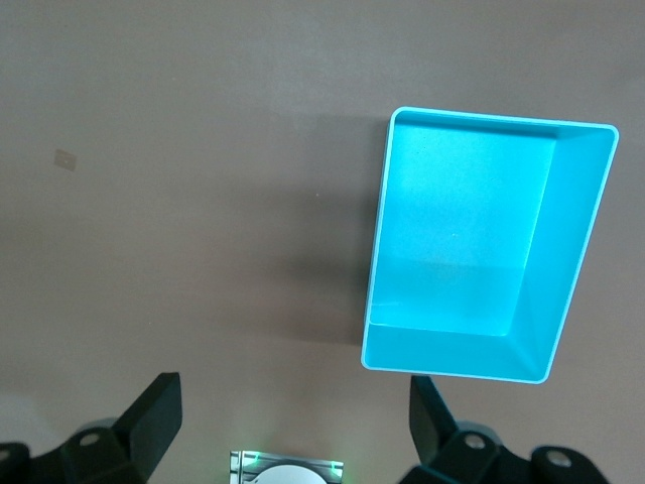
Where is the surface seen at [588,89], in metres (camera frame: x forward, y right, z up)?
(0.485, 0.330, 0.194)

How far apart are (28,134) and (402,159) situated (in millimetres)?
510

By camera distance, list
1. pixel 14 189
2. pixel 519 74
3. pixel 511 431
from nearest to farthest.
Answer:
pixel 519 74
pixel 14 189
pixel 511 431

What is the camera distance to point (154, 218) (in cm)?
55.7

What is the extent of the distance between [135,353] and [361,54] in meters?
0.560

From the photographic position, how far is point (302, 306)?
589 millimetres

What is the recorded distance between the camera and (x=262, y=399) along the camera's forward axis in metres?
0.643

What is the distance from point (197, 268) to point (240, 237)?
0.084 metres

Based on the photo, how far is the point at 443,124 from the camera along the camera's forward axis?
502 mm

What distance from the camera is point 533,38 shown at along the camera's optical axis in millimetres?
471

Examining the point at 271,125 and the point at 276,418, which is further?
the point at 276,418

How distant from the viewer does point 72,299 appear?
60.2 centimetres

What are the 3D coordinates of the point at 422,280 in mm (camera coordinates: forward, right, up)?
(569, 143, -54)

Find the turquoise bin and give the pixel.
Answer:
[483,248]

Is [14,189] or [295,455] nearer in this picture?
[14,189]

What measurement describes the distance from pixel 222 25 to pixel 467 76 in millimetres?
312

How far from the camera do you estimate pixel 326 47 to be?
1.584 ft

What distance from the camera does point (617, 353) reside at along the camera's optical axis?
59.2 cm
